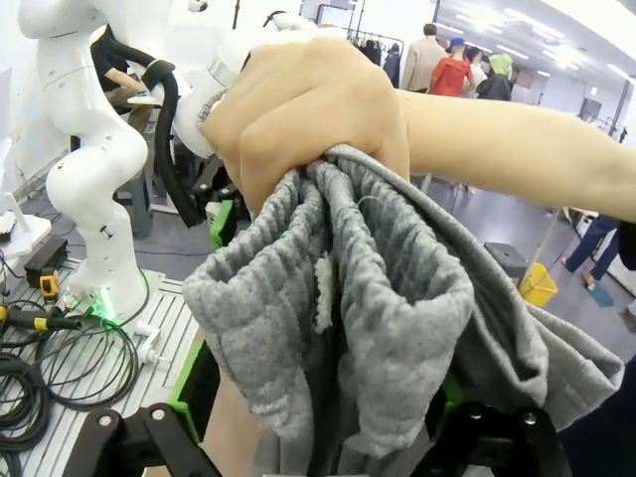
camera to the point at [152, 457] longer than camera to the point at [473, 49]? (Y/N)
N
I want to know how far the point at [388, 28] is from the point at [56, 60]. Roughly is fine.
420 cm
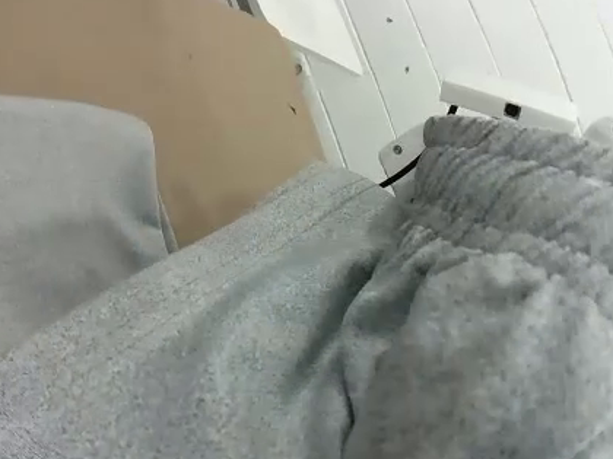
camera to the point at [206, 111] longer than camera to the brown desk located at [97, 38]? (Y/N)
Y
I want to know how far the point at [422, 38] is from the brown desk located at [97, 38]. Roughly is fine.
136 cm
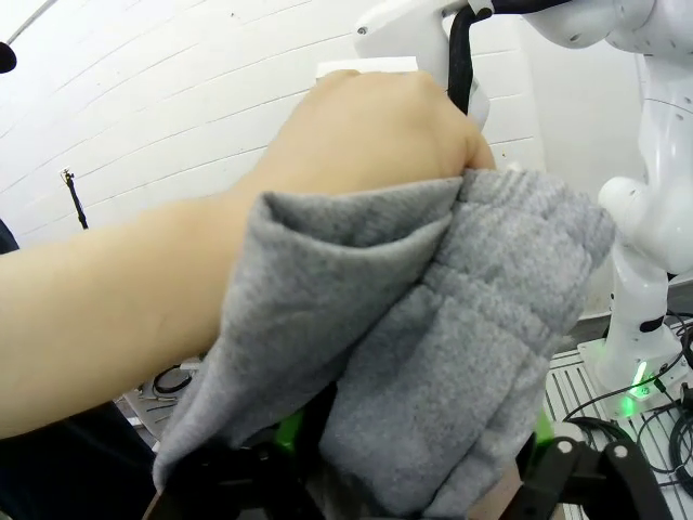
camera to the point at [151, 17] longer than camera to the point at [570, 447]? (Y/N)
Y
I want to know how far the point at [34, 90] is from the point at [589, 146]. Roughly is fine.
298 cm
